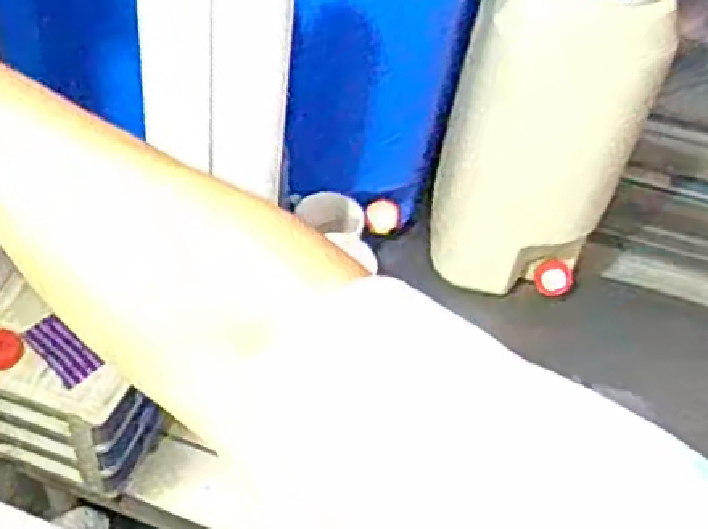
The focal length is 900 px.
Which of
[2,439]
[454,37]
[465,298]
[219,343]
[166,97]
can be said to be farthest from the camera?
[465,298]

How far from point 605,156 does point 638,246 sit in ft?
0.980

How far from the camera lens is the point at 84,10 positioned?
97.0 cm

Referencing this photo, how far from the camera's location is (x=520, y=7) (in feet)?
2.816

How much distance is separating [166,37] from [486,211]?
0.455 m

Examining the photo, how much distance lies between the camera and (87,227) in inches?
13.13

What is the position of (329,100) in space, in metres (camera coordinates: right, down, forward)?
(-0.031, -0.177, 0.989)

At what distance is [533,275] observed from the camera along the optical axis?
1088 mm

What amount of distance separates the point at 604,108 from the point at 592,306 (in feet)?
0.986

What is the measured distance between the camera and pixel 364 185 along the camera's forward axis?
1056mm

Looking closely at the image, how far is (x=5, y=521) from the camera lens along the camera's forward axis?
594 mm

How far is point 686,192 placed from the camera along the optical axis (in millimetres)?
1262

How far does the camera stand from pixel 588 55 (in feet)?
2.746

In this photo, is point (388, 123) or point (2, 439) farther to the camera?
point (388, 123)

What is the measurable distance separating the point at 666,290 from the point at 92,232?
94.5 centimetres

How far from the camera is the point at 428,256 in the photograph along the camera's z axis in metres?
1.110

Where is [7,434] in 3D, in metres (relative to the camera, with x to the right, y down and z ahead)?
(-0.342, 0.169, 0.842)

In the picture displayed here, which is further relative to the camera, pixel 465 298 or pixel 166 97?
pixel 465 298

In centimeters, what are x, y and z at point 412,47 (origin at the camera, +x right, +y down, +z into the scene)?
(5.6, -22.5, 96.7)

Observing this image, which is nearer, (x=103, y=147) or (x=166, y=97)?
(x=103, y=147)

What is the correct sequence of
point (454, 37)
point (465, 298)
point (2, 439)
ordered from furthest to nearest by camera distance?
1. point (465, 298)
2. point (454, 37)
3. point (2, 439)

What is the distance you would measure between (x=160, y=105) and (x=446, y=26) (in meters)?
0.349

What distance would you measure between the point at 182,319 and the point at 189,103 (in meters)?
0.466
